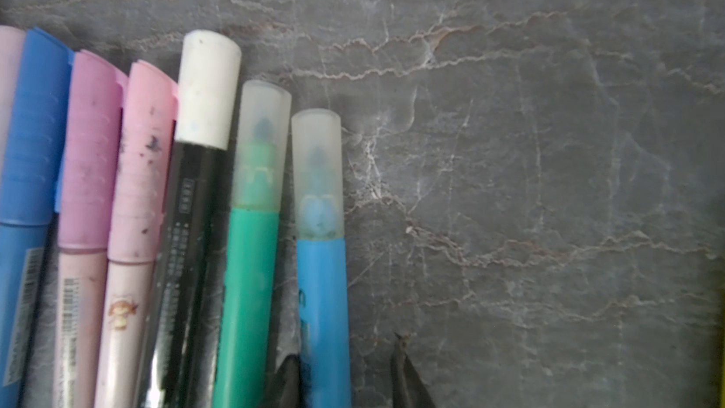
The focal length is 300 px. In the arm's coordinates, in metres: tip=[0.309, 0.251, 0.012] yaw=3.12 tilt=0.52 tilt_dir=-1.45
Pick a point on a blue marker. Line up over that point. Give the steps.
Blue marker: at (323, 314)
Where the gripper would land: (340, 372)
Gap right in the image ≈ -0.003 m
Gap up in the image ≈ 0.021 m
Image right, in the arm's axes = (cos(yaw), sin(yaw)) = (cos(3.12), sin(3.12)) = (-1.000, 0.022)
Image up, in the arm's axes = (-sin(yaw), cos(yaw)) = (-0.022, -1.000)
Move = gap right * image right + gap up * image up = -0.003 * (-1.000, 0.022) + 0.021 * (-0.022, -1.000) = (0.003, -0.021) m
New position = tip + move = (0.309, 0.251) + (0.003, -0.021) = (0.312, 0.230) m
Distance to move = sqrt(0.003^2 + (-0.021)^2) = 0.021 m
Lined up before moving (within 0.02 m)? 0.021 >= 0.02, so no
